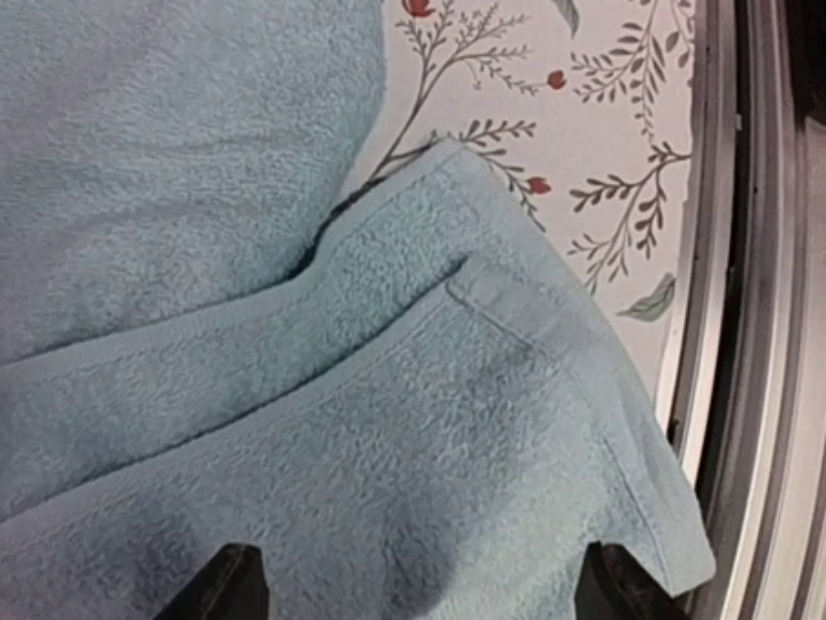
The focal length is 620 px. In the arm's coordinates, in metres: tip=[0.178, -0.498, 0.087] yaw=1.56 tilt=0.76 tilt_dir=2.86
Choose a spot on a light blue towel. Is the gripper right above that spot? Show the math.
Light blue towel: pixel (433, 478)
Spot straight below the gripper: (373, 531)
Offset right in the image ~ 0.016 m
Offset up in the image ~ 0.012 m
Image right, in the arm's axes = (cos(yaw), sin(yaw)) = (cos(1.56), sin(1.56)) = (0.011, 1.000)
Image up, in the arm's axes = (-sin(yaw), cos(yaw)) = (-1.000, 0.011)
Move = offset right * image right + offset up * image up = 0.016 * (0.011, 1.000) + 0.012 * (-1.000, 0.011) = (-0.012, 0.016) m
Target = tip + move = (0.178, -0.498) + (-0.012, 0.016) = (0.166, -0.482) m
Length of the move = sqrt((-0.012)**2 + 0.016**2) = 0.02000 m
Lined up (within 0.02 m)? 0.02000 >= 0.02, so no
